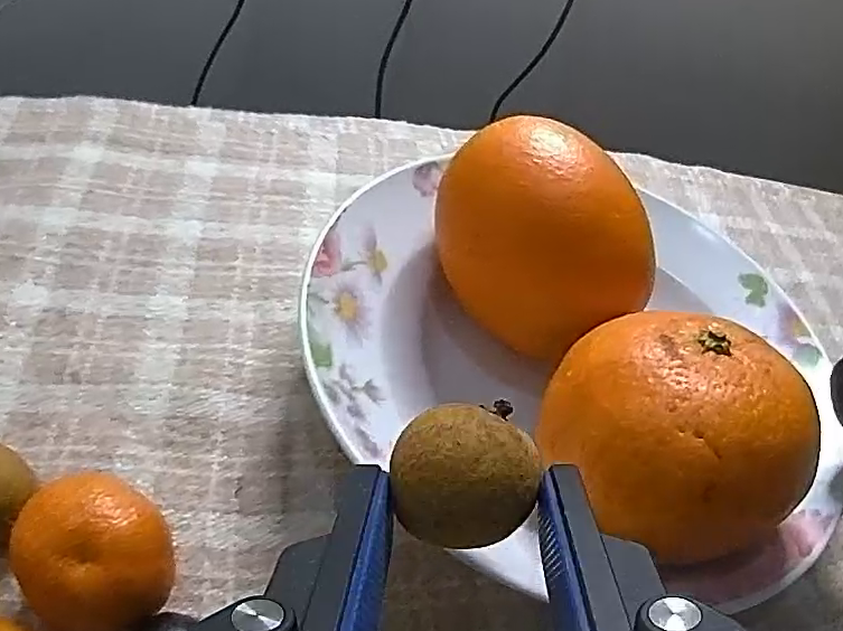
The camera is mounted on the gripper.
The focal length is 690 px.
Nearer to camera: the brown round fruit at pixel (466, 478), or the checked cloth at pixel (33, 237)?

brown round fruit

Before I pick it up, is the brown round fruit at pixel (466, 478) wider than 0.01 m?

yes

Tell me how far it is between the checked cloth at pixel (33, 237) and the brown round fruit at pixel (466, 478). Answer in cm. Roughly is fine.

19

